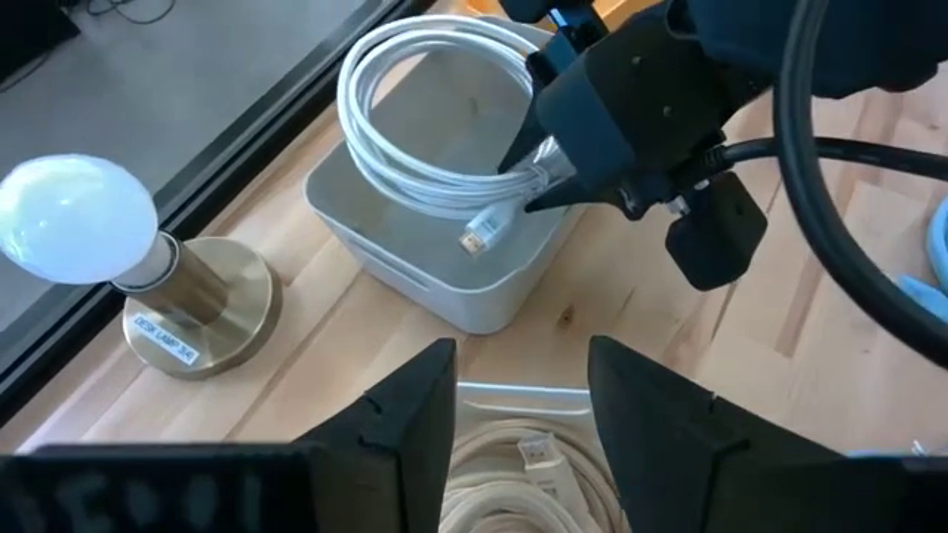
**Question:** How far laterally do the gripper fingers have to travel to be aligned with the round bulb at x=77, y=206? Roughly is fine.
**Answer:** Seen from the wrist camera, the round bulb at x=77, y=206 is offset from the fingertips by 18 cm to the left.

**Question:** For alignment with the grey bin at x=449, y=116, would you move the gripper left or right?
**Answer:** For alignment with the grey bin at x=449, y=116, the direction of travel is left.

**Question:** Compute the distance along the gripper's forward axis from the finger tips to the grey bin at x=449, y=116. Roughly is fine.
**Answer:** Along where the gripper points, the separation between its tips and the grey bin at x=449, y=116 is 28 cm.

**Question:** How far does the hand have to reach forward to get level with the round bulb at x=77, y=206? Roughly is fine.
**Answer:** The round bulb at x=77, y=206 lies ahead of the gripper tips, along the gripper axis, by 10 cm.

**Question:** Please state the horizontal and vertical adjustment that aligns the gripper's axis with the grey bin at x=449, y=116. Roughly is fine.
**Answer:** To line the gripper up with the grey bin at x=449, y=116 in its own frame, it should move 3 cm to the left and 4 cm up.

